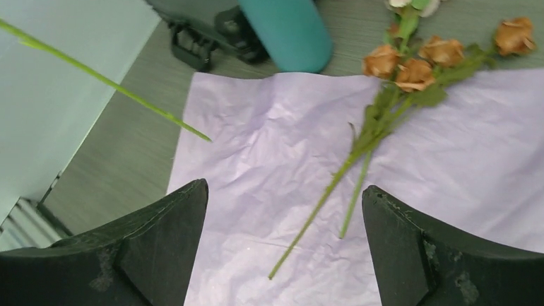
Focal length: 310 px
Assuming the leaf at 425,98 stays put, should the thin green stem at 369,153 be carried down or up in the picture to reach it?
up
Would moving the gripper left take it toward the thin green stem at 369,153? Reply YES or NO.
NO
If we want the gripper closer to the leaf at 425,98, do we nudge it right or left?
right
